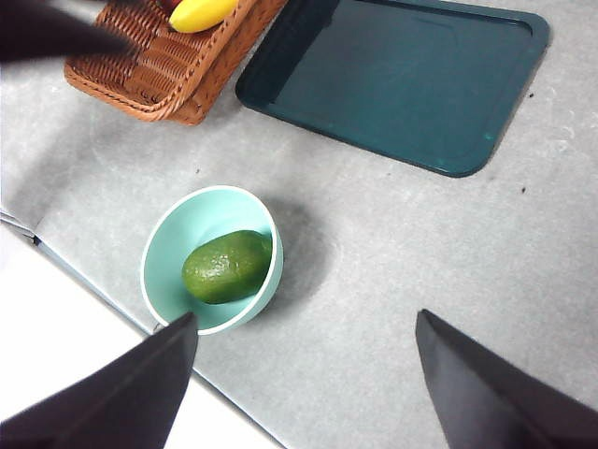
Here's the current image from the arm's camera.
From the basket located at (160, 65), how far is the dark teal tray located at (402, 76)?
28.9 centimeters.

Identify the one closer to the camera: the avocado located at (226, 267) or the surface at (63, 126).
The avocado located at (226, 267).

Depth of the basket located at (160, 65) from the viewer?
50.1 centimeters.

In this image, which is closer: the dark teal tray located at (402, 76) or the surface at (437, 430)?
The surface at (437, 430).

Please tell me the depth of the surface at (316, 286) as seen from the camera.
34.7 centimeters.

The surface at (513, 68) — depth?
35.2 centimeters.

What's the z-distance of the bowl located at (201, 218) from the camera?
37.4 centimeters.

